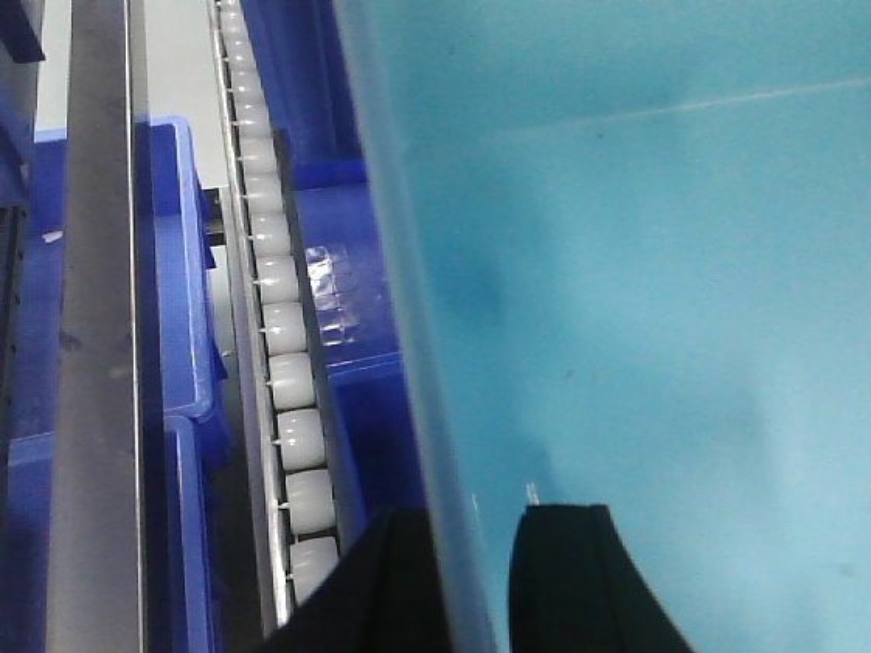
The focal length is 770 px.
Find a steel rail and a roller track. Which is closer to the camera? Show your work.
Steel rail: pixel (93, 390), depth ≈ 36.1 cm
Roller track: pixel (281, 374), depth ≈ 43.7 cm
Depths: 36.1 < 43.7
Closer to the camera: steel rail
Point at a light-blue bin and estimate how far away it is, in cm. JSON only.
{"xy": [699, 310], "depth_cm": 21.0}
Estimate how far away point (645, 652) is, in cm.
7.8
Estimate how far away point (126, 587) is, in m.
0.314
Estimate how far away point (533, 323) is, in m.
0.217
